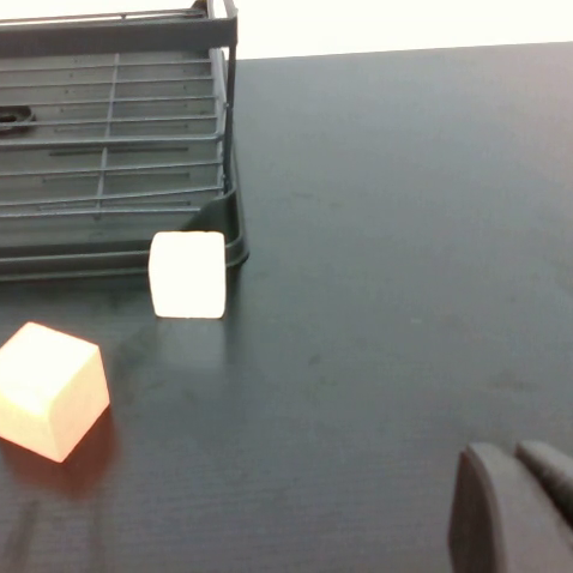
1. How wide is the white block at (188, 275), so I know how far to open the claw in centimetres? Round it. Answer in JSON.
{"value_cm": 4}
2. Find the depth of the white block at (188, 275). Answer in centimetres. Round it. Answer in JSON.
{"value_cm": 37}
